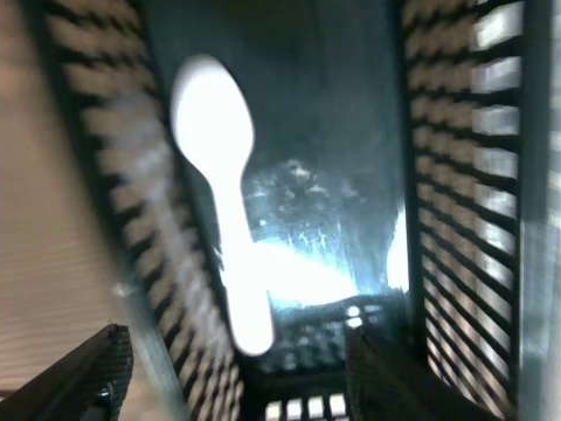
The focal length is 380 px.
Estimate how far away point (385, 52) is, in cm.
16.1
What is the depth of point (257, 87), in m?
0.171
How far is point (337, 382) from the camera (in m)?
0.225
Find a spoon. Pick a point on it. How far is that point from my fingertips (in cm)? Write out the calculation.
Where the fingertips would meet: at (227, 345), depth ≈ 9.5 cm
Spoon: at (212, 122), depth ≈ 17.5 cm
Ahead = object depth - fingertip depth = 17.5 - 9.5 = 8.0 cm
Right of the fingertips ≈ -0.8 cm
Down from the fingertips ≈ -7.5 cm
Total distance = sqrt(ahead^2 + right^2 + down^2) = sqrt(8.0^2 + (-0.8)^2 + (-7.5)^2) = 11.0 cm
